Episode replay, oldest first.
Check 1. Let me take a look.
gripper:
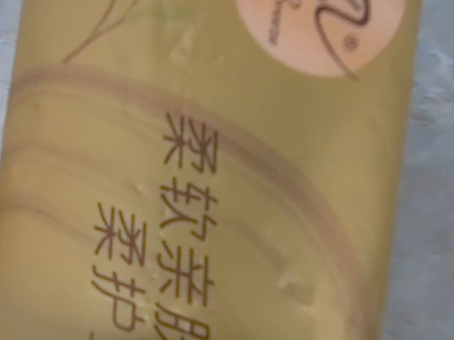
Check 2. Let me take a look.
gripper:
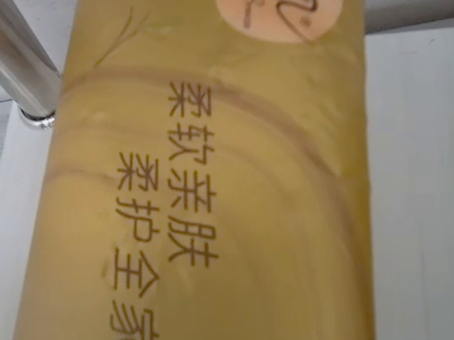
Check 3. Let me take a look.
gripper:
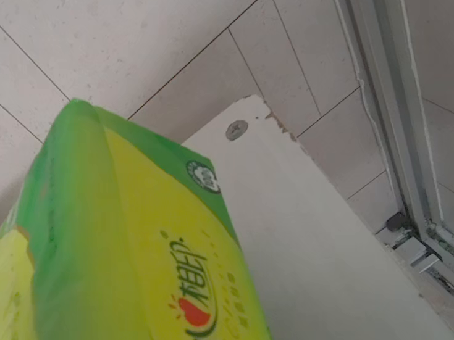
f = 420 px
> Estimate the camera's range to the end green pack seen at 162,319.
8.6 cm
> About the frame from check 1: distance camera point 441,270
16.0 cm
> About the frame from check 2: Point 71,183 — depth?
9.2 cm
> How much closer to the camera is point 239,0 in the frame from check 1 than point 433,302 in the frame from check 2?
7.6 cm
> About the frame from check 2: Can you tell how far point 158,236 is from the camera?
8.4 cm
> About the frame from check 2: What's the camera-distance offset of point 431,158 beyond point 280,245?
8.9 cm
